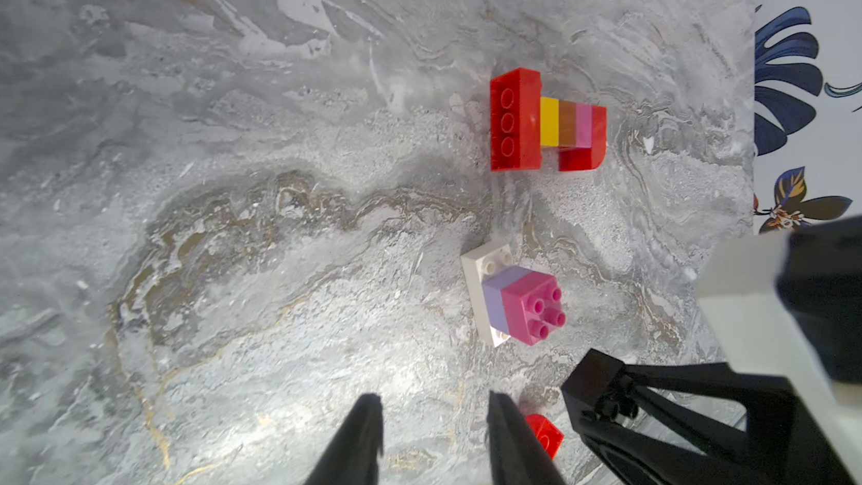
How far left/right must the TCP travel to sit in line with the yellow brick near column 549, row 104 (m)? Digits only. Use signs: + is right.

0.080

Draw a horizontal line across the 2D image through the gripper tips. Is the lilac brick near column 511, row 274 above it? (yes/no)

yes

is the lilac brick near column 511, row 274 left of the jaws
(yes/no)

no

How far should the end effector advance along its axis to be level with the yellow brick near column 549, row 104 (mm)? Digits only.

190

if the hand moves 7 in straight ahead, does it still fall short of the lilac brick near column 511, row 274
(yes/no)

no

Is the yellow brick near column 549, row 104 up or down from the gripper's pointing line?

up

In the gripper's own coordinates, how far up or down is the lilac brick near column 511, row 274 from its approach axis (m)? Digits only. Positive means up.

-0.052

